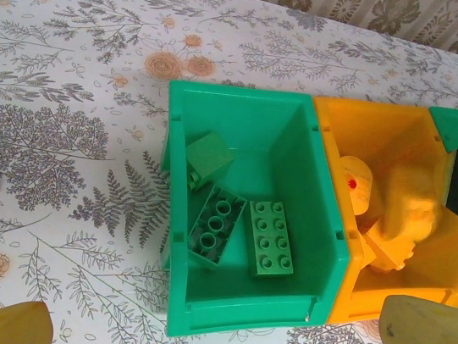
What's the biggest dimension of the green rectangular plastic bin at pixel (268, 128)? 18.1 centimetres
How long is the green lego at pixel (268, 248) in actual size? 6.3 centimetres
how wide the green brick at pixel (221, 211) is? 3.1 centimetres
Edge to edge, how wide is the green lego at pixel (268, 248)? 3.1 centimetres
